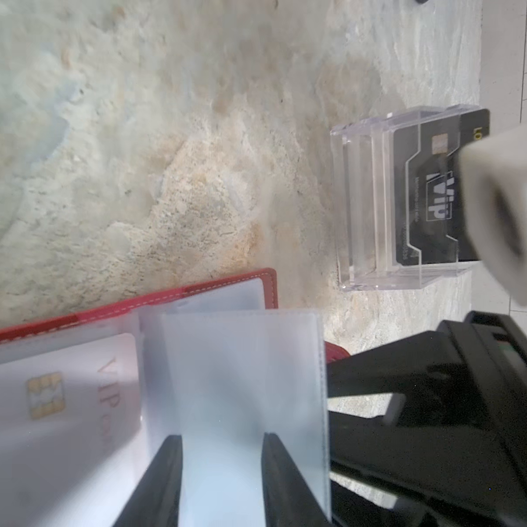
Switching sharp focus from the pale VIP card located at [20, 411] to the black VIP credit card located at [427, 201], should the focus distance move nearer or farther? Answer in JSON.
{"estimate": "farther"}
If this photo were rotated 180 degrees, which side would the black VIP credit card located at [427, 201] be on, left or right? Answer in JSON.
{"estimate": "left"}
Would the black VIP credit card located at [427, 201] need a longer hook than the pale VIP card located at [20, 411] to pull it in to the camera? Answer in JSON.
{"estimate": "yes"}
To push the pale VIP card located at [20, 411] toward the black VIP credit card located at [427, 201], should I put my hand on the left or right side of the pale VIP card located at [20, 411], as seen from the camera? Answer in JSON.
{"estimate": "left"}
